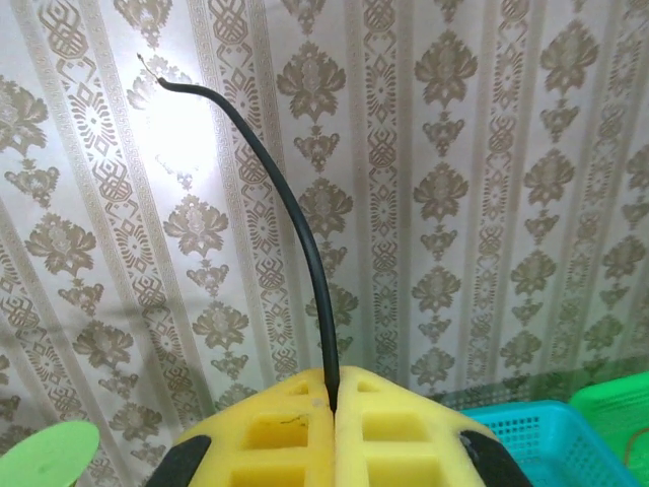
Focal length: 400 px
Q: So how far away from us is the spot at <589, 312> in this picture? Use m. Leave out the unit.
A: 0.592
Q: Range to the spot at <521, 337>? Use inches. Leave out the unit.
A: 23.2
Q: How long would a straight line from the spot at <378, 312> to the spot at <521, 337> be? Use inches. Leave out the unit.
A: 9.3
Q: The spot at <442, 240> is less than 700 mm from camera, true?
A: yes
